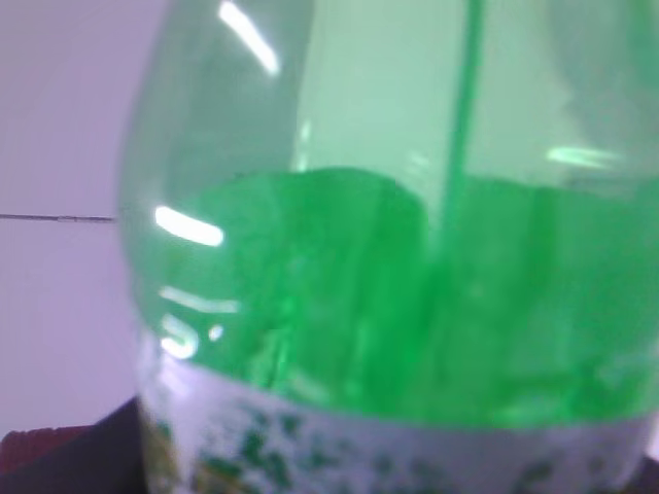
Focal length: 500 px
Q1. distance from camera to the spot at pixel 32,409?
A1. 36.7 cm, roughly.

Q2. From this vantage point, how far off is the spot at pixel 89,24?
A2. 33.3 cm, roughly.

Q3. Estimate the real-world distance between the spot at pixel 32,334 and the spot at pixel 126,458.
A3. It's about 35.0 cm.

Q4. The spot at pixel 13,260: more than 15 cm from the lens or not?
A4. yes

